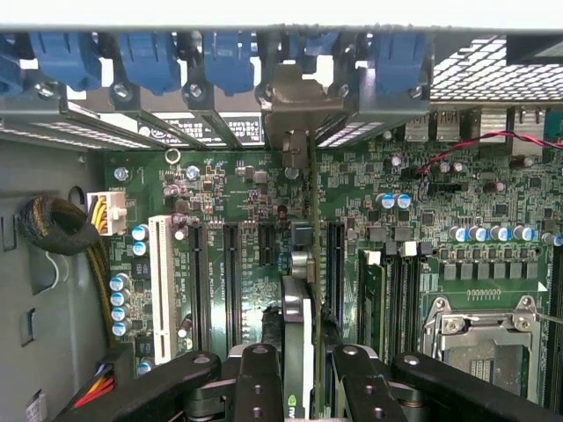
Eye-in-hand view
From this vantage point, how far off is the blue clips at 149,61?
The blue clips at 149,61 sits 3.2 in from the camera.
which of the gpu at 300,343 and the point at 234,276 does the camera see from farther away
Of the gpu at 300,343 and the point at 234,276, the one sitting further away is the point at 234,276.
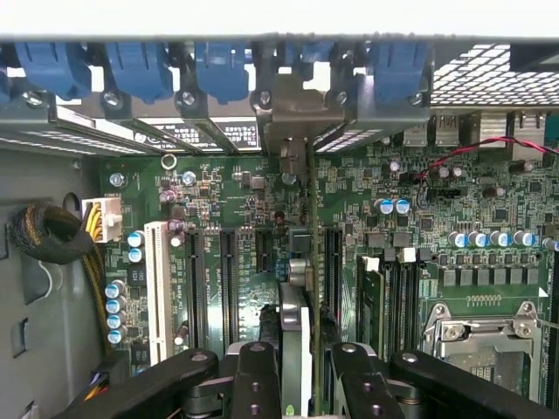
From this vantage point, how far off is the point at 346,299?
The point at 346,299 sits 8.3 in from the camera.
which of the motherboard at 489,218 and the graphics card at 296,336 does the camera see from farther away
Of the motherboard at 489,218 and the graphics card at 296,336, the one sitting further away is the motherboard.
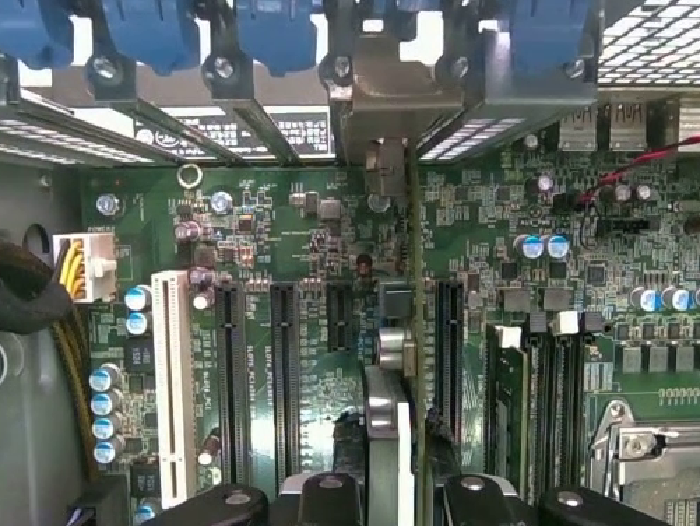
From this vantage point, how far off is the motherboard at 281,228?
The motherboard at 281,228 sits 8.2 in from the camera.
